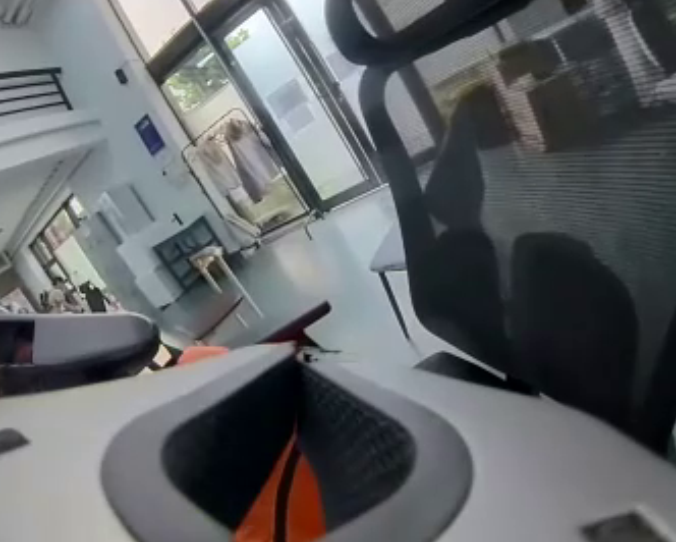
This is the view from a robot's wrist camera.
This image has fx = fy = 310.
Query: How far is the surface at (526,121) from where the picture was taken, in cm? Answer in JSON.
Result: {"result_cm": 22.4}
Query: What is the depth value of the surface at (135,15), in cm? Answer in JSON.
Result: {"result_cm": 221.7}
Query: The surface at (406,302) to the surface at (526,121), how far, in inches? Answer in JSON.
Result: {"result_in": 54.5}
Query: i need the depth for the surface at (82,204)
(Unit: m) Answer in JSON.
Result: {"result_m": 3.400}
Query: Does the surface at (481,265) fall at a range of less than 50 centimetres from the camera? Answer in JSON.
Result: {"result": true}
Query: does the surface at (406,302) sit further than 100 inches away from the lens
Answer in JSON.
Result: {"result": false}
